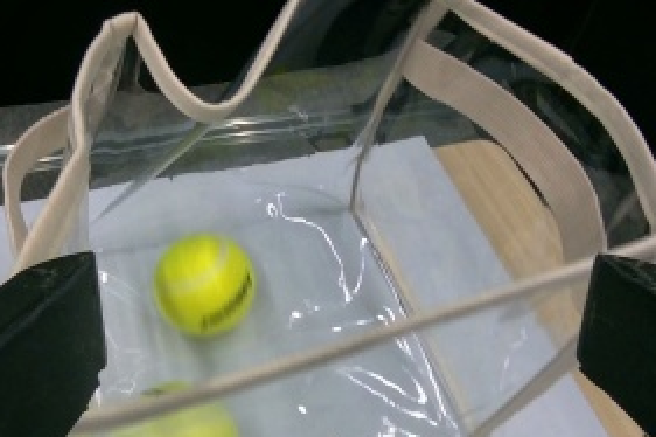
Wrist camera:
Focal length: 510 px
Input: Poking the fuzzy yellow-green tennis ball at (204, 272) so it moves toward the image's vertical centre line: left or right side?
1. left
2. right
Output: 1.
Input: If the camera pans left, does the fuzzy yellow-green tennis ball leave the frame later or earlier than whatever is at the centre right now?
1. later
2. earlier
Output: 1.
